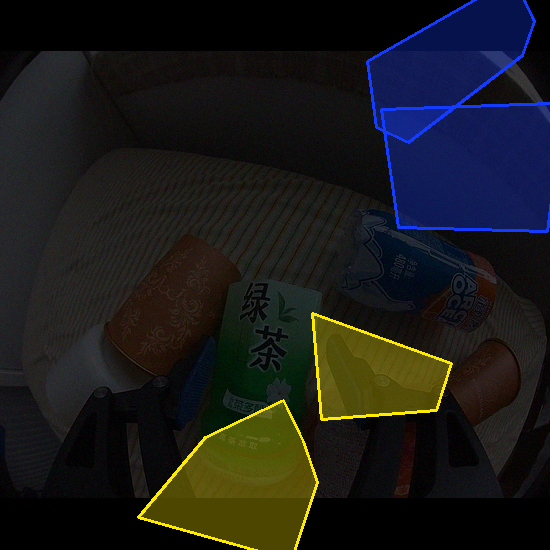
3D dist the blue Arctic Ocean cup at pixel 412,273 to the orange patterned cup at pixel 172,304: 13.6 centimeters.
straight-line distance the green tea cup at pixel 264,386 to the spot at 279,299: 4.4 centimeters.
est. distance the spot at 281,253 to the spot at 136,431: 21.8 centimeters.
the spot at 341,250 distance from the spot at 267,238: 6.8 centimeters.
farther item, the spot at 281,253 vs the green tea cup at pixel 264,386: The spot at 281,253.
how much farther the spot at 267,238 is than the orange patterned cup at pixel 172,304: 7.1 centimeters.
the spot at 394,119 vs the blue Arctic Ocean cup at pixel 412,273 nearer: The blue Arctic Ocean cup at pixel 412,273.
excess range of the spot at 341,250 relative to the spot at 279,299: 2.8 centimeters.
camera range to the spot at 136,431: 13.4 centimeters.
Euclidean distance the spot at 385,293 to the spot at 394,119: 20.5 centimeters.
